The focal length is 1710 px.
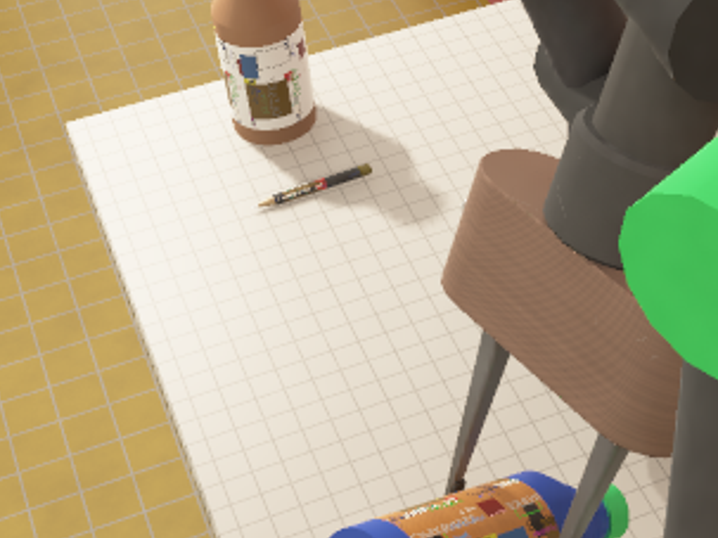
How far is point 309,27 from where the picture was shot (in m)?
2.55

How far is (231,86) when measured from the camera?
128.6 cm

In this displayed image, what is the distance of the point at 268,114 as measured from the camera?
1.29m

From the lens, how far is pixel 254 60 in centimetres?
125.4

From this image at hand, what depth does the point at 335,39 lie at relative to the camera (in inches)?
99.36

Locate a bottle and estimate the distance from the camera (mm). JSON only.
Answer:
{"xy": [261, 48], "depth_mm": 1247}

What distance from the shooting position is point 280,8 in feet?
4.07

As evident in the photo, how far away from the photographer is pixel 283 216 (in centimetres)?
124.9

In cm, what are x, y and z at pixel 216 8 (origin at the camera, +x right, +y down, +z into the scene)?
(-10.2, -18.8, 124.9)

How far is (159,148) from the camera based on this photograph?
1.32m
